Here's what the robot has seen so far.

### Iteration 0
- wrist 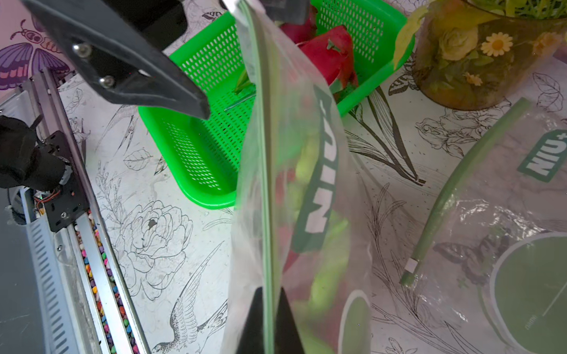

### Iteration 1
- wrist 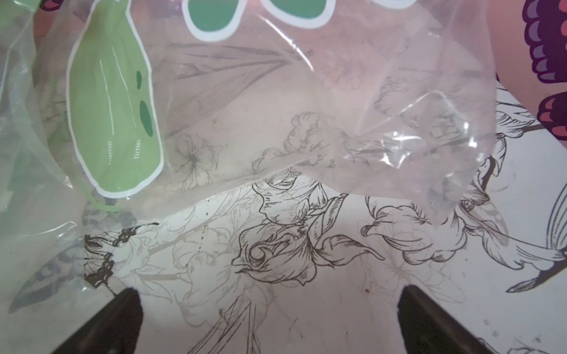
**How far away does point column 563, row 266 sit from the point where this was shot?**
17.1cm.

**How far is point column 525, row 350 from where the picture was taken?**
15.1cm.

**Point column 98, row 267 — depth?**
17.3cm.

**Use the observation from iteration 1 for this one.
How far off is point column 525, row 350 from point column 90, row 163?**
24.2cm.

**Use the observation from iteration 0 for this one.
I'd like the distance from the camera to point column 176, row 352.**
37.4cm.

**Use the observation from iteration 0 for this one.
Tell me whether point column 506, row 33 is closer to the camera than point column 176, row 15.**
No.

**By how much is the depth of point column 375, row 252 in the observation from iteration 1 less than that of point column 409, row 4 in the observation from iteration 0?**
31.2cm.

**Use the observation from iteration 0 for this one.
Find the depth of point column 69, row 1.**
9.4cm.

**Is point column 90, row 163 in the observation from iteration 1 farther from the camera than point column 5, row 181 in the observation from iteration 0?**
No.

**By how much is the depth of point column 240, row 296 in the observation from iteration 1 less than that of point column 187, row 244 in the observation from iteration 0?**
25.2cm.

